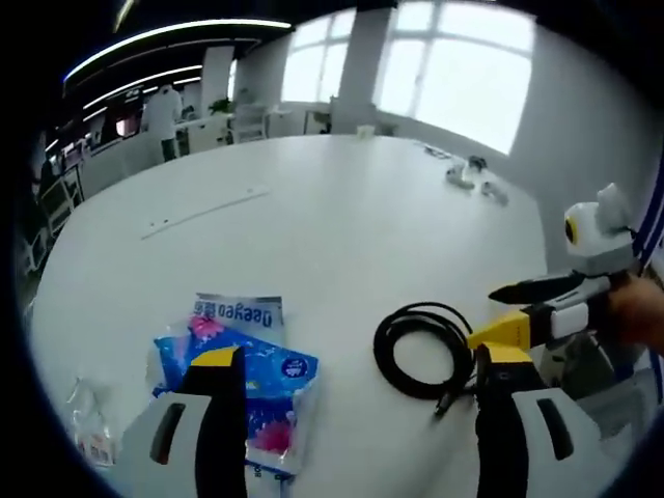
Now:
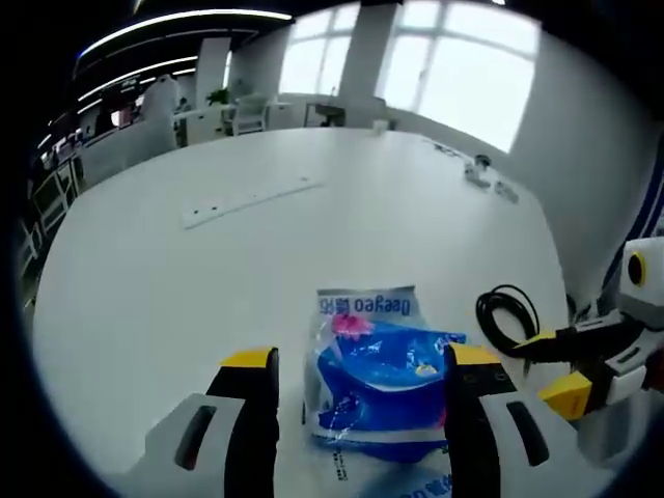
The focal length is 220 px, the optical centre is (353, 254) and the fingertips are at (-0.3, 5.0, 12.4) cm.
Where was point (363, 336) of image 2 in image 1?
[210, 339]
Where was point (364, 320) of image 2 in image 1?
[219, 324]
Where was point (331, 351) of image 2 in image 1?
[171, 348]
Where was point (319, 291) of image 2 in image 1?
[200, 294]
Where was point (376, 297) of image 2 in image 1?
[236, 304]
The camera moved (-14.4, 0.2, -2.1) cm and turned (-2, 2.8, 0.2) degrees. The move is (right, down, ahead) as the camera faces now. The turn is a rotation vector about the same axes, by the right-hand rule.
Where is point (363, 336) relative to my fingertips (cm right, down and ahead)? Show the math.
In image 1: (210, 339)
Lens distortion: too large to triangulate
Depth by eye ≈ 17.5 cm
Right of the camera ≈ 0.9 cm
Down from the camera ≈ 6.8 cm
From the fingertips = (right, down, depth) - fingertips = (0.9, 6.8, 17.5) - (-0.3, 5.0, 12.4) = (1.2, 1.8, 5.1) cm
If I closed now, would that point be between the fingertips? no
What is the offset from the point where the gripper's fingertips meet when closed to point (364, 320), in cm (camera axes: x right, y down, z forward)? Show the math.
In image 1: (219, 324)
Lens distortion: too large to triangulate
Depth by eye ≈ 19.0 cm
Right of the camera = (x - centre x) · depth / focal length = (364 - 353) · 19.0 / 220 = 0.9 cm
Down from the camera = (y - centre y) · depth / focal length = (320 - 254) · 19.0 / 220 = 5.7 cm
From the fingertips = (right, down, depth) - fingertips = (0.9, 5.7, 19.0) - (-0.3, 5.0, 12.4) = (1.2, 0.7, 6.6) cm
If I closed now, would that point be between the fingertips? no
